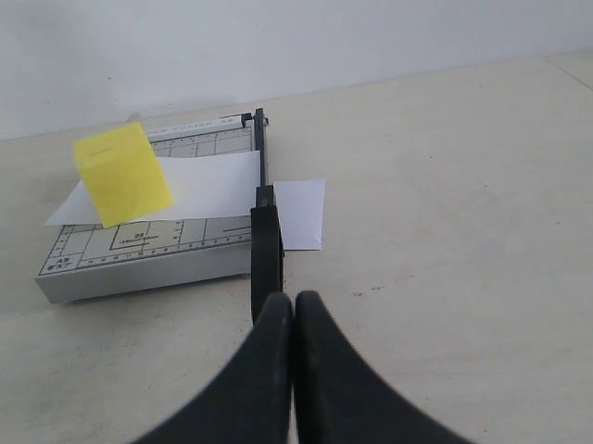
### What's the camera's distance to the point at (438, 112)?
56.3 centimetres

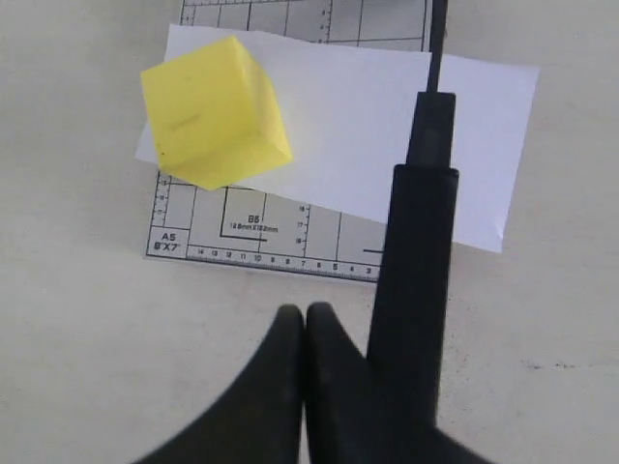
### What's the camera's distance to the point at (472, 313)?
29.0 centimetres

